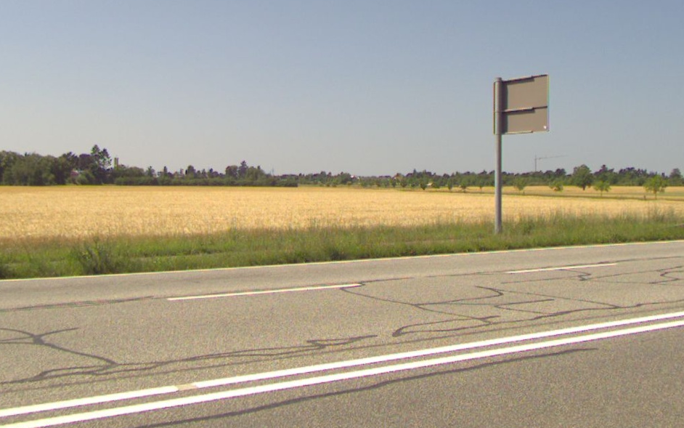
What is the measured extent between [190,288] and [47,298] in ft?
6.13

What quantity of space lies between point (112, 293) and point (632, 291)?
259 inches

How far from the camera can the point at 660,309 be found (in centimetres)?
831

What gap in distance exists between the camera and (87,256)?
1242 centimetres

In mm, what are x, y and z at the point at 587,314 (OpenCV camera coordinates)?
(2510, 987, 7880)

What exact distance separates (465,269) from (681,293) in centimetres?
343

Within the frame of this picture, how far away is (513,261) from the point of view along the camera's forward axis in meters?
13.4

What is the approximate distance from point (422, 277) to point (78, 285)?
5.06m

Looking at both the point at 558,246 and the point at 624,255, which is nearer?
the point at 624,255

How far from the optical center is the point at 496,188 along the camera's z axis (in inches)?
1007

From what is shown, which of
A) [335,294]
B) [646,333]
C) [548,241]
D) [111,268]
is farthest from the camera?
[548,241]

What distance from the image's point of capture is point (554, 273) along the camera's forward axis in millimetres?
11485

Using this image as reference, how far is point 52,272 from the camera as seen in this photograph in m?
11.9

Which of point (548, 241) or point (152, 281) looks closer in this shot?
point (152, 281)

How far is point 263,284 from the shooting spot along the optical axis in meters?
10.1

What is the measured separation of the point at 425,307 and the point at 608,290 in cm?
296

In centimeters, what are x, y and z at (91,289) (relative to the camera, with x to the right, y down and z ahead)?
(-337, 98, 932)

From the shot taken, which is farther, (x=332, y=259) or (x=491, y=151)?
(x=491, y=151)

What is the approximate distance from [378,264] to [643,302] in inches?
202

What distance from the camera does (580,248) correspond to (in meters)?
16.7

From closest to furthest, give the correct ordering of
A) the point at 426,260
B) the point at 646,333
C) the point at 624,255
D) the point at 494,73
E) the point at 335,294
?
the point at 646,333 → the point at 335,294 → the point at 426,260 → the point at 624,255 → the point at 494,73

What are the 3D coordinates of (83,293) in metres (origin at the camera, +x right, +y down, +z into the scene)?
(-3.35, 1.00, 9.02)

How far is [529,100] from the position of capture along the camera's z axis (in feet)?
80.5
